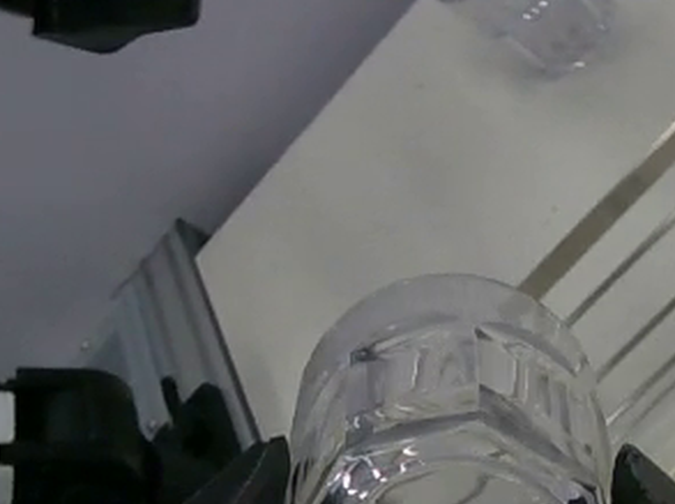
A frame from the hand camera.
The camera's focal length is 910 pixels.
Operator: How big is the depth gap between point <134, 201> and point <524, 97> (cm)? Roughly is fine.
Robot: approximately 21cm
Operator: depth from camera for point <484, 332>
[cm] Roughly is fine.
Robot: approximately 14cm
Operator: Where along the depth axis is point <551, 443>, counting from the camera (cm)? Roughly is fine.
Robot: approximately 12cm
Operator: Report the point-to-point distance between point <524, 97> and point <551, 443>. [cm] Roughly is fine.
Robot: approximately 47cm
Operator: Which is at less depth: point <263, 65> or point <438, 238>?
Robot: point <438, 238>
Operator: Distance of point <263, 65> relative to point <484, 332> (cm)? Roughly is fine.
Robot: approximately 63cm
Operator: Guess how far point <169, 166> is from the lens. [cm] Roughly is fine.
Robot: approximately 77cm
